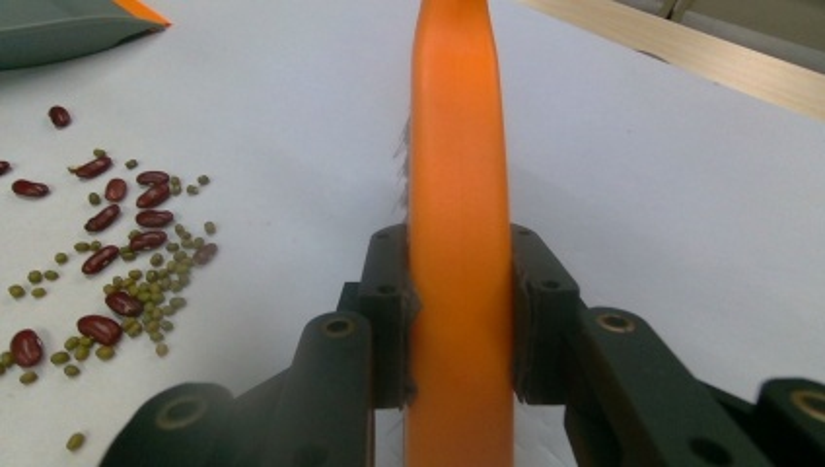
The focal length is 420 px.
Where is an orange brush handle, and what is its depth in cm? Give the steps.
Position in the image: (458, 176)
Endpoints: (409, 233), (510, 233)
Size in the image = 510 − 409 = 101 px
Physical size ≈ 2.1 cm
Distance = focal length × physical size ÷ size in the image = 420 × 2.1 ÷ 101 = 8.7 cm
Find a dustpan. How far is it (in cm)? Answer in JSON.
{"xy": [69, 24], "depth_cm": 24.4}
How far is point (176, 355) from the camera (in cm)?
15.9
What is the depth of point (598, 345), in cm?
6.5
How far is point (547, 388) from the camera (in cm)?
7.8
